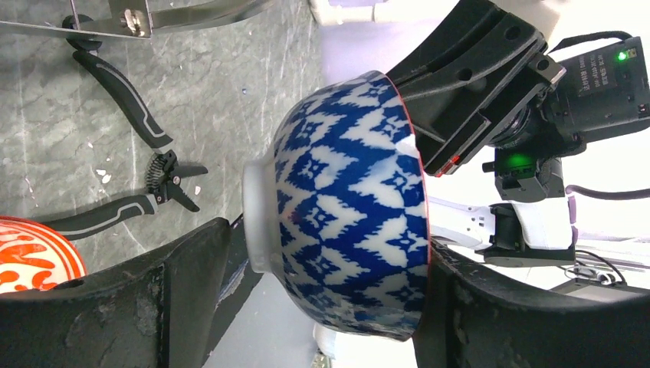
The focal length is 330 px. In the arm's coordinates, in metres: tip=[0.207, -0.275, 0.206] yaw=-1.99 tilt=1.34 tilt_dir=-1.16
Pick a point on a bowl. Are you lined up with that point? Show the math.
Bowl: pixel (337, 224)
Going straight down, the gripper lands at: (31, 201)
Gap right in the image ~ -0.042 m, ignoring height (the point only appears right of the landing spot because of the viewpoint)
Gap up in the image ~ 0.010 m, ignoring height (the point only appears below the landing spot because of the viewpoint)
Image right, in the arm's axes = (cos(yaw), sin(yaw)) = (cos(-1.99), sin(-1.99)) = (-0.407, -0.913)
Image up, in the arm's axes = (-sin(yaw), cos(yaw)) = (0.913, -0.407)
Move = gap right * image right + gap up * image up = -0.042 * (-0.407, -0.913) + 0.010 * (0.913, -0.407) = (0.026, 0.034) m
New position = tip + move = (0.207, -0.275) + (0.026, 0.034) = (0.233, -0.241) m
Length of the move = sqrt(0.026**2 + 0.034**2) = 0.043 m
Lined up (within 0.02 m)? 0.043 >= 0.02, so no
